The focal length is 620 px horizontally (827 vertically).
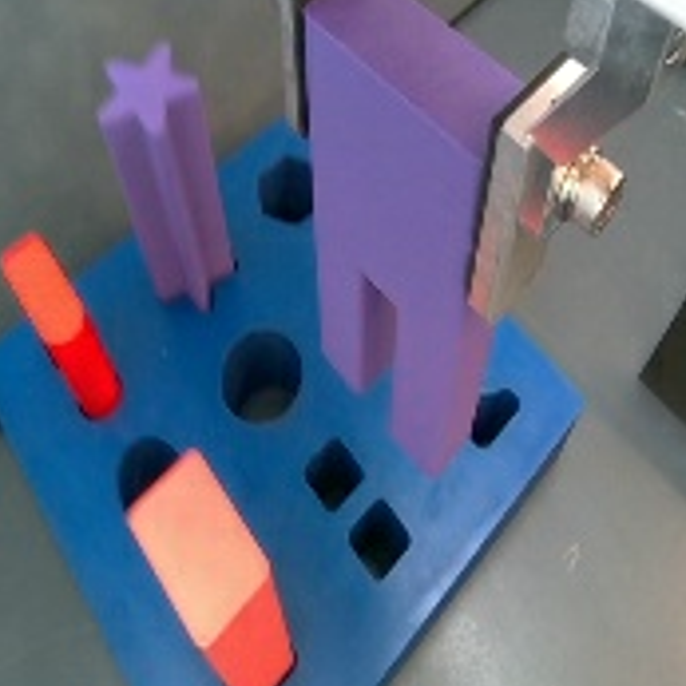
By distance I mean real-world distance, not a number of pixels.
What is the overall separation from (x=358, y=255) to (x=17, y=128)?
0.276 meters

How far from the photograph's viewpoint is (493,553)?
341 millimetres

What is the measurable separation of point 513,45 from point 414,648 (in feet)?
1.229

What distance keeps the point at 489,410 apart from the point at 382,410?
0.066 m

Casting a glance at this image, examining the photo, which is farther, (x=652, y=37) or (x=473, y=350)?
(x=473, y=350)

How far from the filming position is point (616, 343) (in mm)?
393

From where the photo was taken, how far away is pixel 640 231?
42.9cm

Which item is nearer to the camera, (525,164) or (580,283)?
(525,164)

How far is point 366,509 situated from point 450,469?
4.4 cm

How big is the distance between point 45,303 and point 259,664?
155 millimetres

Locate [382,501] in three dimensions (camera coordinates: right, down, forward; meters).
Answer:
(0.020, 0.057, 0.303)

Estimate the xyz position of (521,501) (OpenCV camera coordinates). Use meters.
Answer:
(0.098, 0.065, 0.338)

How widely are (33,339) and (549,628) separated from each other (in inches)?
11.67

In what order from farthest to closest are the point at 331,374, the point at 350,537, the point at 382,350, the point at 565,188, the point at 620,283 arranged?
the point at 620,283 → the point at 331,374 → the point at 350,537 → the point at 382,350 → the point at 565,188

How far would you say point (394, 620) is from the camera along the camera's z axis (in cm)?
27.9

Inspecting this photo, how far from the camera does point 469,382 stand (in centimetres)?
17.4

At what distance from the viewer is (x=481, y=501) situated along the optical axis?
0.300 meters

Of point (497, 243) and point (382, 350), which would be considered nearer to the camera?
point (497, 243)

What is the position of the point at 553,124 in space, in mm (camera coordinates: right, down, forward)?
(36, -28, 104)

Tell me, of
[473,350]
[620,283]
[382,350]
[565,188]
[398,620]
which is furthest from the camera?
[620,283]

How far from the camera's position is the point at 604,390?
380mm

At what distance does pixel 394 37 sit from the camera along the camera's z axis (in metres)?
0.135

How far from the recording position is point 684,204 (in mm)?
438
